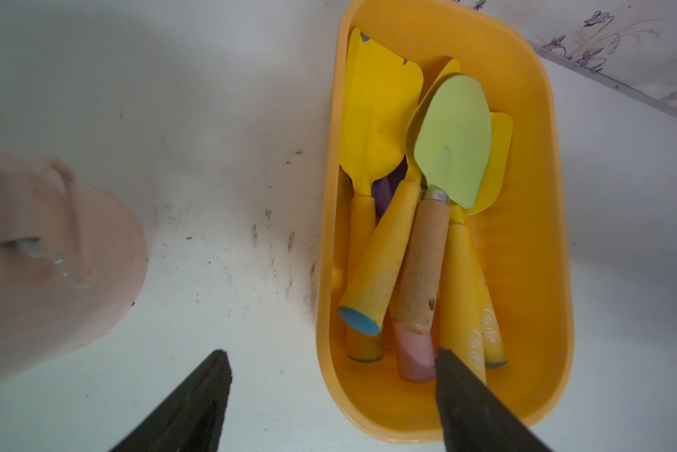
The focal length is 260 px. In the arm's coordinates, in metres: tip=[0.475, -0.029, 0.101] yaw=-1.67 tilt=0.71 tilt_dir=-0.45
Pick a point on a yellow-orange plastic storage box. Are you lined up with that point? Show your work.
Yellow-orange plastic storage box: pixel (534, 228)
Where the gripper would land, going straight down: (321, 344)
Gap right in the picture ~ 0.162 m
Gap up in the picture ~ 0.058 m
Picture right, in the arm's axes = (cos(yaw), sin(yaw)) = (cos(-1.67), sin(-1.67)) = (-0.099, -0.995)
Picture up, in the arm's axes = (-sin(yaw), cos(yaw)) = (0.995, -0.099)
Move = gap right * picture right + gap up * picture up = 0.162 * (-0.099, -0.995) + 0.058 * (0.995, -0.099) = (0.042, -0.167) m
Goal = tip + move = (0.475, -0.029) + (0.042, -0.167) = (0.517, -0.196) m
Length of the move = sqrt(0.042**2 + (-0.167)**2) = 0.172 m
Lined up (within 0.02 m)? 0.172 >= 0.02, so no
